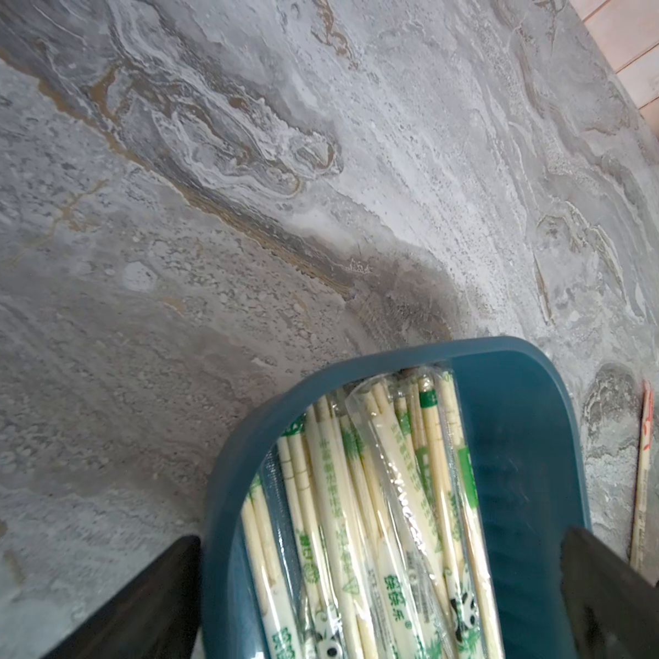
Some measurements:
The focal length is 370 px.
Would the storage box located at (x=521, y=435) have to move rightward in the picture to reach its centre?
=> no
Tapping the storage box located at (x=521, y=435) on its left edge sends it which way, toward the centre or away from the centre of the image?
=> away from the centre
